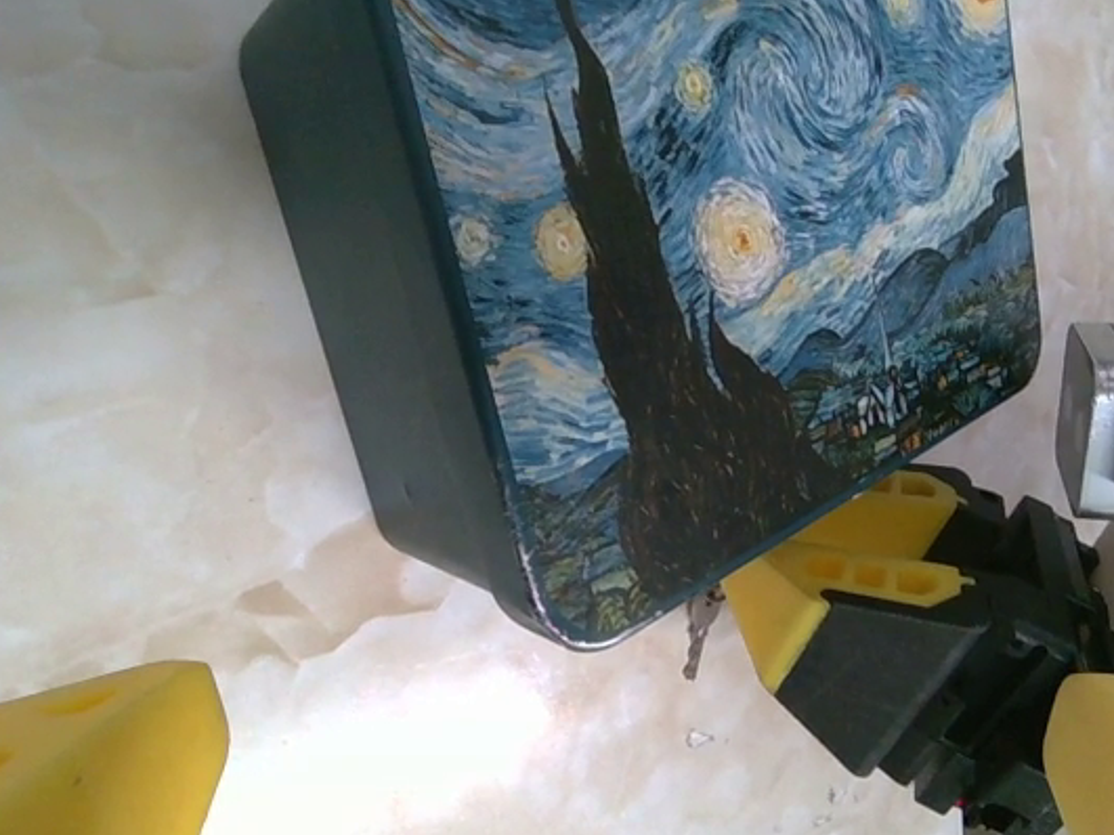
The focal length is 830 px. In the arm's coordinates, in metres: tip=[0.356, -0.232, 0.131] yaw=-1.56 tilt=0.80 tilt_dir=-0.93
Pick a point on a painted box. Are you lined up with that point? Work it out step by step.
Painted box: pixel (651, 183)
Where the gripper would land, going straight down: (302, 556)
Error right in the image ~ 0.034 m
Error up in the image ~ 0.073 m
Image right, in the arm's axes = (cos(yaw), sin(yaw)) = (cos(-1.56), sin(-1.56)) = (0.011, -1.000)
Image up, in the arm's axes = (-sin(yaw), cos(yaw)) = (1.000, 0.011)
Move = error right * image right + error up * image up = 0.034 * (0.011, -1.000) + 0.073 * (1.000, 0.011) = (0.073, -0.033) m
Target = tip + move = (0.356, -0.232) + (0.073, -0.033) = (0.429, -0.265) m
Length of the move = sqrt(0.073**2 + (-0.033)**2) = 0.080 m
Lined up (within 0.02 m)? 0.080 >= 0.02, so no
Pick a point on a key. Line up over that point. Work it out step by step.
Key: pixel (701, 622)
Where the gripper would land, going straight down: (302, 556)
Error right in the image ~ 0.121 m
Error up in the image ~ -0.034 m
Image right, in the arm's axes = (cos(yaw), sin(yaw)) = (cos(-1.56), sin(-1.56)) = (0.011, -1.000)
Image up, in the arm's axes = (-sin(yaw), cos(yaw)) = (1.000, 0.011)
Move = error right * image right + error up * image up = 0.121 * (0.011, -1.000) + (-0.034) * (1.000, 0.011) = (-0.033, -0.121) m
Target = tip + move = (0.356, -0.232) + (-0.033, -0.121) = (0.323, -0.353) m
Length of the move = sqrt((-0.033)**2 + (-0.121)**2) = 0.125 m
Already lined up (within 0.02 m)? 0.125 >= 0.02, so no
